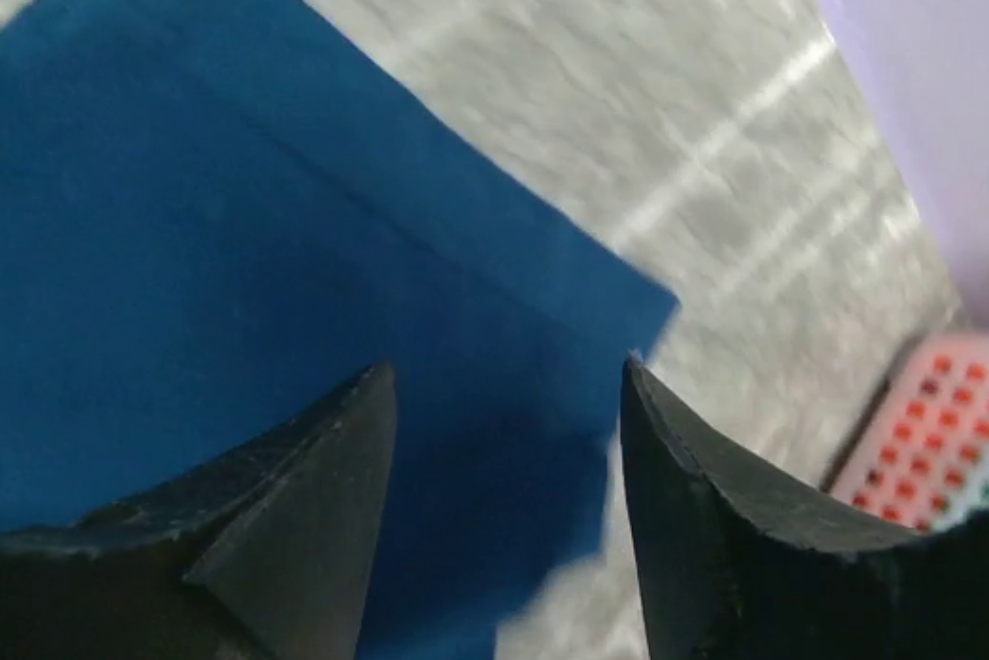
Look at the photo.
Euclidean distance to the navy cloth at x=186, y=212 from fingertips: 68 millimeters
